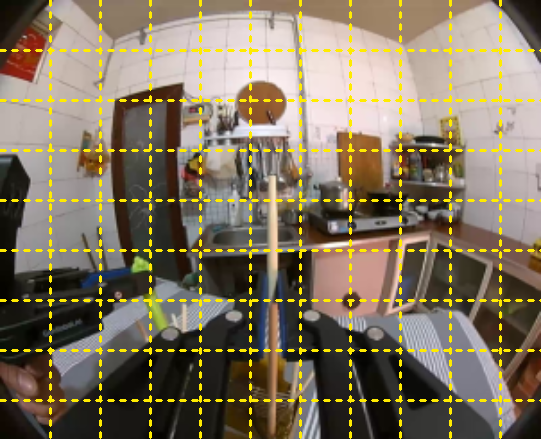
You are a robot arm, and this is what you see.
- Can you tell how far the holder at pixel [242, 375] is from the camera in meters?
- 0.2 m
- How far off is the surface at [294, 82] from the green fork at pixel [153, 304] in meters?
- 1.7 m
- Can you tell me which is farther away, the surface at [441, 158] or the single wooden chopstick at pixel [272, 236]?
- the surface at [441, 158]
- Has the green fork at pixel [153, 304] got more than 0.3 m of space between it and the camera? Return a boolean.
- false
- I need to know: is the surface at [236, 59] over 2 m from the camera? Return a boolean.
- false
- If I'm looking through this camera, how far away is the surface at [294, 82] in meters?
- 1.4 m
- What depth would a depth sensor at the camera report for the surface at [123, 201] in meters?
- 1.4 m
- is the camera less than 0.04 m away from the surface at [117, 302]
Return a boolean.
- false
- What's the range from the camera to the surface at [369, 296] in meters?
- 1.2 m
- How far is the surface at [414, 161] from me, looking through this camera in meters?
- 1.4 m
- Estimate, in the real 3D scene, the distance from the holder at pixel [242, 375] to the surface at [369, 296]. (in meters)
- 1.3 m
